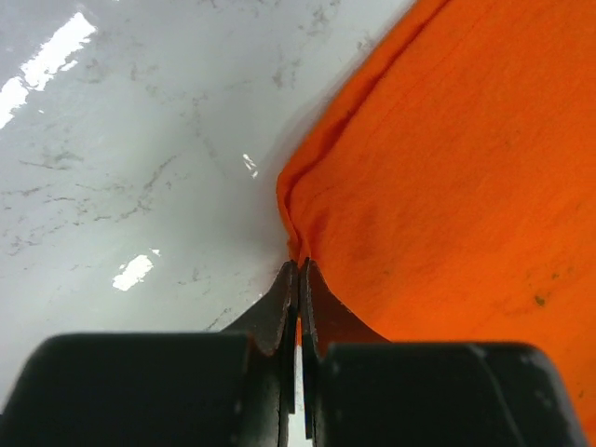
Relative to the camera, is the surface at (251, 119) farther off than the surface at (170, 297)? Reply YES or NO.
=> NO.
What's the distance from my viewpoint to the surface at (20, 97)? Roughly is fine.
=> 105 mm.
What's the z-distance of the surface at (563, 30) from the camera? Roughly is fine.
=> 156 mm.
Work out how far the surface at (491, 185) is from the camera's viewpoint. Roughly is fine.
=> 181 mm.
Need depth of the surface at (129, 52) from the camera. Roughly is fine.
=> 109 mm.
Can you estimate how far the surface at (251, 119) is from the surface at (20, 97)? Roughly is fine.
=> 69 mm.
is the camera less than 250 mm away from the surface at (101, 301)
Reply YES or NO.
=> YES.
